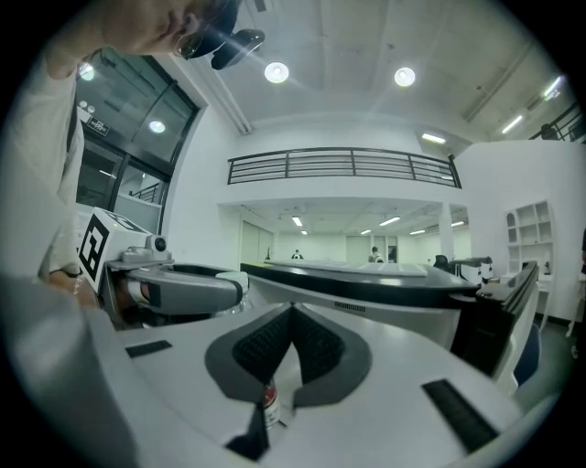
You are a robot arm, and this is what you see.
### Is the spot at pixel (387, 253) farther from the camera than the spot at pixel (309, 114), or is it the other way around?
spot at pixel (387, 253)

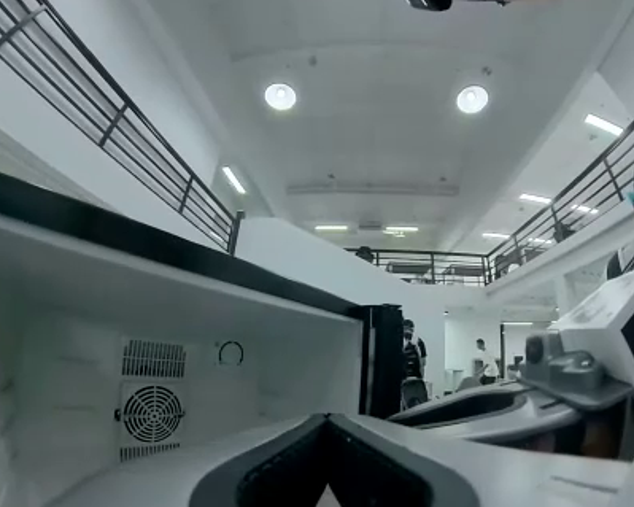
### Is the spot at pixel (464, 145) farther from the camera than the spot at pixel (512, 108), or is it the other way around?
spot at pixel (464, 145)

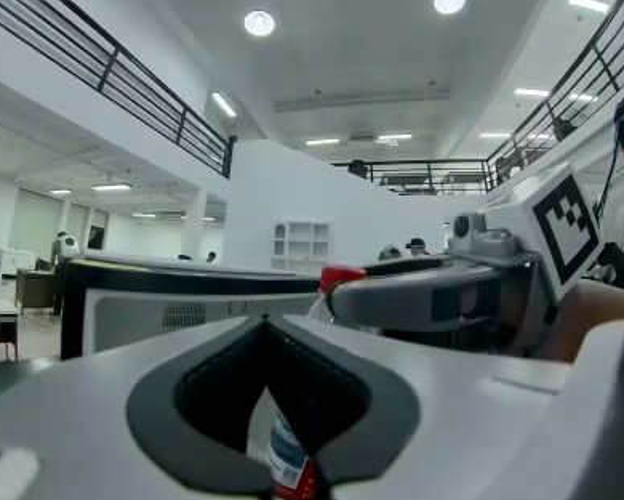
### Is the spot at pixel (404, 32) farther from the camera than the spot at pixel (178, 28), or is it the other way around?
spot at pixel (404, 32)

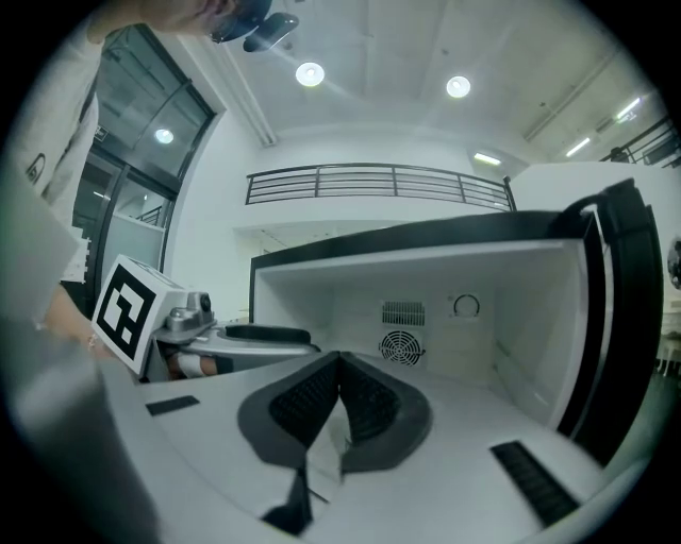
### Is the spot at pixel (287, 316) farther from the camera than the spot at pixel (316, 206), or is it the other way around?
spot at pixel (316, 206)

